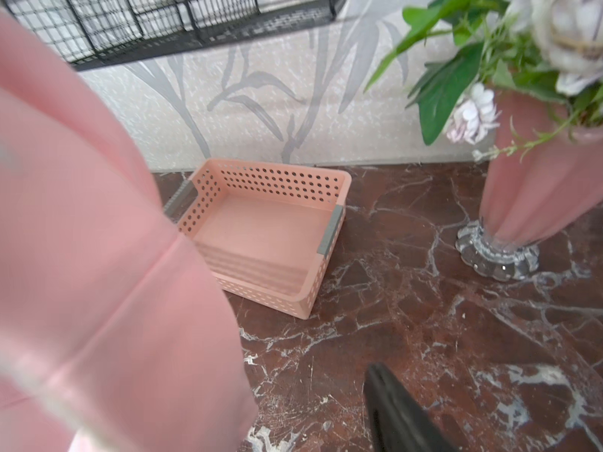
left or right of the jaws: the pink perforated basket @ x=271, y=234 Left.
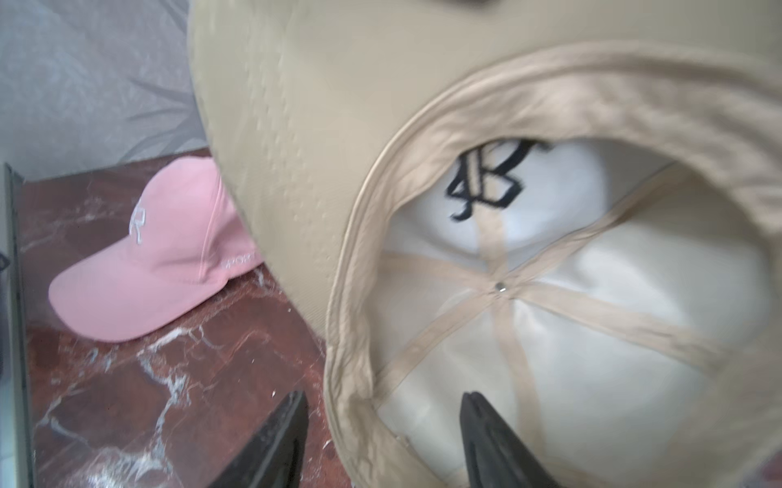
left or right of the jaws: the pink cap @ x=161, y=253 Left.
